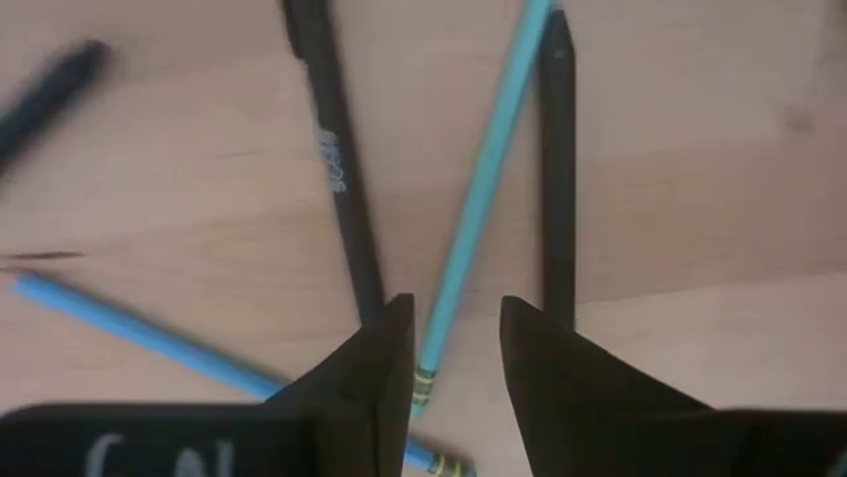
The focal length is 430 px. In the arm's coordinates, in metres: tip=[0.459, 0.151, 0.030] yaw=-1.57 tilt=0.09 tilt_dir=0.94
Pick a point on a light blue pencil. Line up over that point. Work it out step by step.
Light blue pencil: at (486, 186)
Where the gripper would land: (460, 260)
Error right in the image ~ 0.007 m
Error up in the image ~ 0.025 m
Image right, in the arm's axes = (cos(yaw), sin(yaw)) = (cos(-1.57), sin(-1.57)) = (0.001, -1.000)
Image up, in the arm's axes = (-sin(yaw), cos(yaw)) = (1.000, 0.001)
Move = error right * image right + error up * image up = 0.007 * (0.001, -1.000) + 0.025 * (1.000, 0.001) = (0.025, -0.007) m
Target = tip + move = (0.459, 0.151) + (0.025, -0.007) = (0.484, 0.144) m
Distance to move = sqrt(0.025**2 + (-0.007)**2) = 0.026 m
Lined up to begin with (within 0.02 m)? 0.026 >= 0.02, so no
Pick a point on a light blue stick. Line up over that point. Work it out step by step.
Light blue stick: at (33, 286)
Where the gripper would land: (460, 260)
Error right in the image ~ -0.151 m
Error up in the image ~ -0.012 m
Image right, in the arm's axes = (cos(yaw), sin(yaw)) = (cos(-1.57), sin(-1.57)) = (0.001, -1.000)
Image up, in the arm's axes = (-sin(yaw), cos(yaw)) = (1.000, 0.001)
Move = error right * image right + error up * image up = -0.151 * (0.001, -1.000) + (-0.012) * (1.000, 0.001) = (-0.012, 0.151) m
Target = tip + move = (0.459, 0.151) + (-0.012, 0.151) = (0.447, 0.302) m
Distance to move = sqrt((-0.012)**2 + 0.151**2) = 0.151 m
Lined up to begin with (within 0.02 m)? 0.151 >= 0.02, so no
